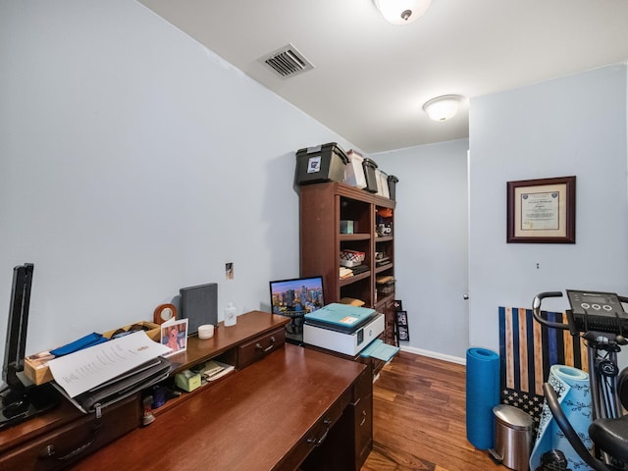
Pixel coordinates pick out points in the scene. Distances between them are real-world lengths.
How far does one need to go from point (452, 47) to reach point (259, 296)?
6.52 ft

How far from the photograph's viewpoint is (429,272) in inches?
124

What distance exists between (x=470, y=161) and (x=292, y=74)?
1545mm

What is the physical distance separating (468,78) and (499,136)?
529 mm

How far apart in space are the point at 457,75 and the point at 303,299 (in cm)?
192

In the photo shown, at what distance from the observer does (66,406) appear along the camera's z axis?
32.1 inches

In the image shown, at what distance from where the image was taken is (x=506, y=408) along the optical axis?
1780mm

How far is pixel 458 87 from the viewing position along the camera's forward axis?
1947mm

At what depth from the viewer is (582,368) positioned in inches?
67.6

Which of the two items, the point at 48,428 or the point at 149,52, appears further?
the point at 149,52

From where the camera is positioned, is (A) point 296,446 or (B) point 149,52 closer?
(A) point 296,446

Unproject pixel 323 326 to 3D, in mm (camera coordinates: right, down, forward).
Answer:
(57, 559, 1599)

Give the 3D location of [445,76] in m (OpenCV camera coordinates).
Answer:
(0.91, -1.10, 1.79)

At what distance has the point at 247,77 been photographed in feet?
5.84

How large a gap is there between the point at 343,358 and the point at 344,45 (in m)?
1.79

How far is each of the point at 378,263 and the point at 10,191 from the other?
2773 mm

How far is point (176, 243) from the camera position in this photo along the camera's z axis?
138 centimetres

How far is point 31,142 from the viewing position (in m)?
0.94

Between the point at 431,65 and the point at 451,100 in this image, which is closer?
the point at 431,65

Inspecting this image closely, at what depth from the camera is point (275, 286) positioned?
1.86 metres

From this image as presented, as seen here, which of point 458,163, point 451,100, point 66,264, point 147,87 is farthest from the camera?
point 458,163

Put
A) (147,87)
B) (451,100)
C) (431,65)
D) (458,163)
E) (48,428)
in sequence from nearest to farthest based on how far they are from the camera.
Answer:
(48,428), (147,87), (431,65), (451,100), (458,163)

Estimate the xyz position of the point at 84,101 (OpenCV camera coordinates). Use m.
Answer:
(-0.93, -0.55, 1.06)
